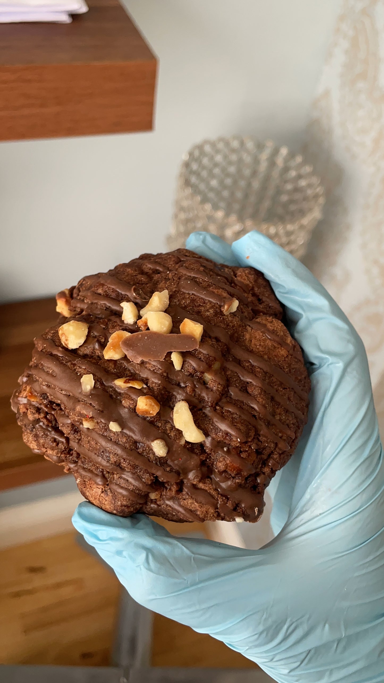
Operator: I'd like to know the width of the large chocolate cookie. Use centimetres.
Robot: 10.1 cm
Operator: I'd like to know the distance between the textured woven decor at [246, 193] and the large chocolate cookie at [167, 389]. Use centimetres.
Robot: 24.1 cm
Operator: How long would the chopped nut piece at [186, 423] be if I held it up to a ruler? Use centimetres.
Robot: 1.5 cm
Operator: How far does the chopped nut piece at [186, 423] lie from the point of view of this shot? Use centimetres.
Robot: 19.9 cm
